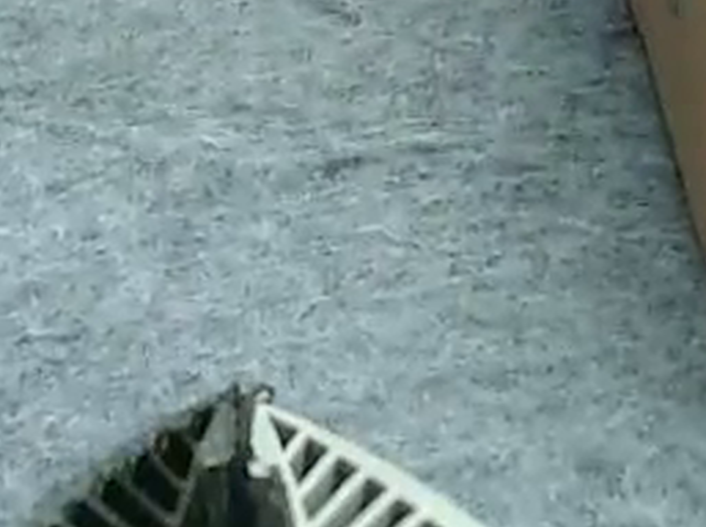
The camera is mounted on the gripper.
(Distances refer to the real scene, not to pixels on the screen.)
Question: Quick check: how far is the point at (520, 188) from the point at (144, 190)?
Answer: 7 centimetres.

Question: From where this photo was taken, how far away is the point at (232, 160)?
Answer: 22 centimetres.

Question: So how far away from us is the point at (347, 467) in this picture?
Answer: 12 centimetres.

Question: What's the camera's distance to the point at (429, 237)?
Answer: 21 centimetres.

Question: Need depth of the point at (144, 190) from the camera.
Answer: 22 centimetres.

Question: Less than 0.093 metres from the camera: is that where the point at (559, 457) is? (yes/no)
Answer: No.

